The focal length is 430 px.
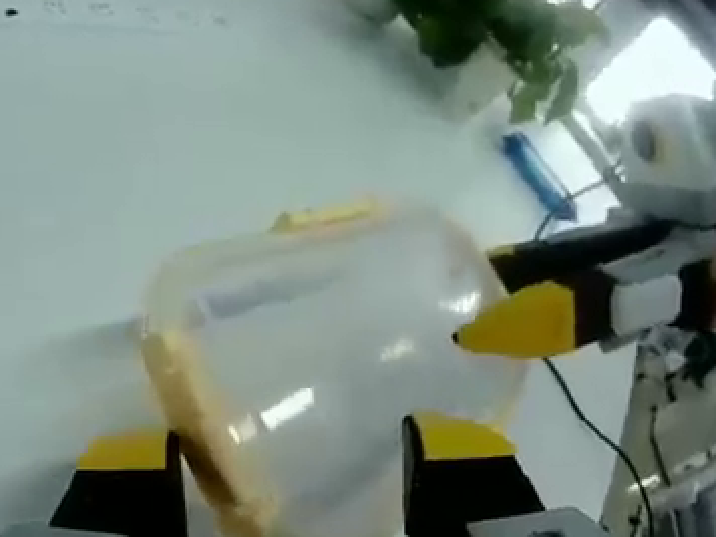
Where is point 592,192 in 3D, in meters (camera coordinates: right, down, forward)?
(0.704, -0.205, 1.118)

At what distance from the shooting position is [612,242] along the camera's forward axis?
0.213 meters

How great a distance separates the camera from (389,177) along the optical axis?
1.210ft

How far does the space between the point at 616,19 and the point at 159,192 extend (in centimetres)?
513.5

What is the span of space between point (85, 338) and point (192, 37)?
0.279 m

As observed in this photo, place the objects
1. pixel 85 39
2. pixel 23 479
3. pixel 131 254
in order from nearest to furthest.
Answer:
pixel 23 479 → pixel 131 254 → pixel 85 39

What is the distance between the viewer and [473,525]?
6.4 cm

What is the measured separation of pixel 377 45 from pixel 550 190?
362 millimetres

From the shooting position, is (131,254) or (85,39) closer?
(131,254)

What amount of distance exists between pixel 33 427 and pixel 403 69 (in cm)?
62.7

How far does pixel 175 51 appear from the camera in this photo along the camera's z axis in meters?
0.280

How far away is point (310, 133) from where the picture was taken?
1.086ft

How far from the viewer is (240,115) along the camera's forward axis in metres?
0.286

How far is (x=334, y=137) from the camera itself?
13.73 inches

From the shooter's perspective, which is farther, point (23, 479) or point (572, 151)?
point (572, 151)

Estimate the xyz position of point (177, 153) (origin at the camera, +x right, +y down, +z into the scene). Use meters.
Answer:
(-0.106, -0.067, 0.230)

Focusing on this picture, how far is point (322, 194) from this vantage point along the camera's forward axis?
29.7 cm

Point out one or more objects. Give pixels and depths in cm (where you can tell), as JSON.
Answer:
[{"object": "yellow latch", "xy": [322, 220]}, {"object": "white power strip", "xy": [81, 11], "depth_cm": 23.6}, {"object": "clear plastic food container", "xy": [332, 348]}]
